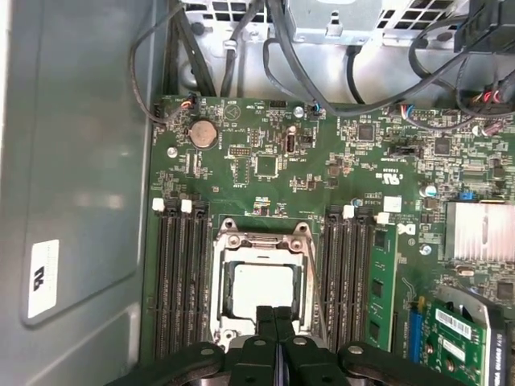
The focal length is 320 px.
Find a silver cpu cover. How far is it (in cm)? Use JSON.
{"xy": [260, 268], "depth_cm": 23.2}
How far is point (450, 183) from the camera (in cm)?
23.9
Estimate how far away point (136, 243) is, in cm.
23.1
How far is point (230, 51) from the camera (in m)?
0.258
